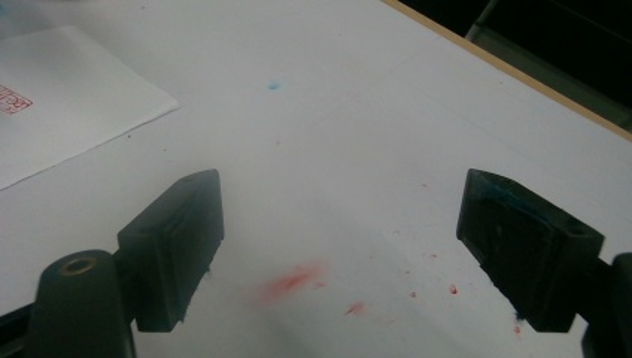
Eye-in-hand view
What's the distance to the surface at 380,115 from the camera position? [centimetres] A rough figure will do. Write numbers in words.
Twenty-six centimetres
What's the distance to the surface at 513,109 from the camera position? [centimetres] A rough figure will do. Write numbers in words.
Thirty-three centimetres
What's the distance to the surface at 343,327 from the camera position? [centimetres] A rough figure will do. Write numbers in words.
Fourteen centimetres
